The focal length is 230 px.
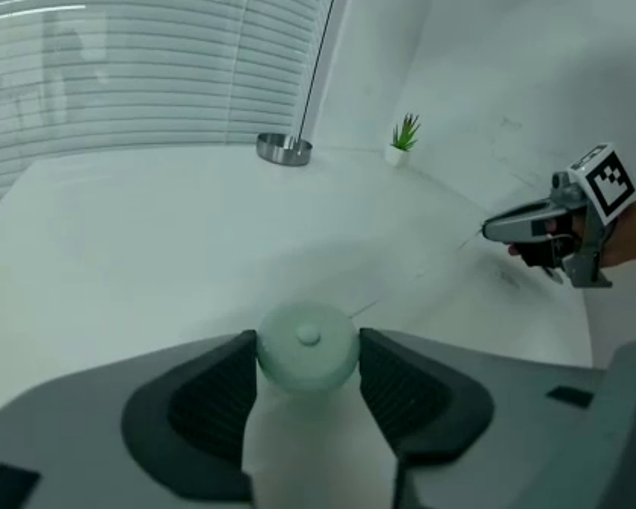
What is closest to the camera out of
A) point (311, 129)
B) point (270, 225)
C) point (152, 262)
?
point (152, 262)

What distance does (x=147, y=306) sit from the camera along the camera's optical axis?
0.418 feet

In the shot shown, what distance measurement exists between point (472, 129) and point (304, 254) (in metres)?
0.514

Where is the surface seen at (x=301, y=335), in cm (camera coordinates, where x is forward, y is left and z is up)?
(10.4, 0.7, -3.7)

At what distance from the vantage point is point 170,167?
262 mm

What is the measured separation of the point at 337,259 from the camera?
0.720 ft

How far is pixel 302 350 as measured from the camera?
10.3cm

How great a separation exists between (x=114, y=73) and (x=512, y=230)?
59.8 cm

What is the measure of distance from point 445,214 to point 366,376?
374 millimetres

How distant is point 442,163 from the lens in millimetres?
511

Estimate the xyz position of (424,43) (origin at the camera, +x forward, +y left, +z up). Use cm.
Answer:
(42.7, -29.9, 54.6)

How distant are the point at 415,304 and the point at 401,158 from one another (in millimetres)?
469

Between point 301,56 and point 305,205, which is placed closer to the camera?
point 305,205

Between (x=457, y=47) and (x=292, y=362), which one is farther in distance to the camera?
(x=457, y=47)

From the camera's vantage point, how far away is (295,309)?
0.109 metres

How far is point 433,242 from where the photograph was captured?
295 mm

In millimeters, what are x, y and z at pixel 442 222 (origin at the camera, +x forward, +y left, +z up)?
(353, -206, 47)

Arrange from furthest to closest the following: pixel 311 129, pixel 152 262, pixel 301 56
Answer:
pixel 311 129 > pixel 301 56 > pixel 152 262

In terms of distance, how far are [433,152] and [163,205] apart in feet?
1.961

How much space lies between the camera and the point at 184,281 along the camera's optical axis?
5.90 inches

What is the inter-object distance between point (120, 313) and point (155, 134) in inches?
13.58

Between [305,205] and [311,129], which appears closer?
[305,205]

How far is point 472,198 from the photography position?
0.477 m
